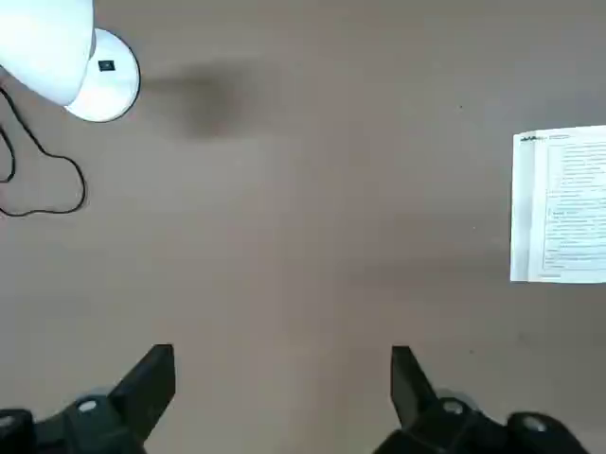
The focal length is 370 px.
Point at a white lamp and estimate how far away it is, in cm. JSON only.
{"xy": [74, 63], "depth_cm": 31.2}
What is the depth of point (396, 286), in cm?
61.4
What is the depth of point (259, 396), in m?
0.651
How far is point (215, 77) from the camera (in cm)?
57.6
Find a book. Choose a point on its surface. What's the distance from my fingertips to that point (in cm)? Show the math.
Where the fingertips would meet: pixel (285, 351), depth ≈ 15.6 cm
Book: pixel (559, 182), depth ≈ 55.3 cm
Ahead = object depth − fingertip depth = 55.3 − 15.6 = 39.7 cm
Right of the fingertips ≈ 39.5 cm
Down from the fingertips ≈ -12.7 cm
Total distance = √(ahead² + right² + down²) = √(39.7² + 39.5² + (-12.7)²) = 57.4 cm
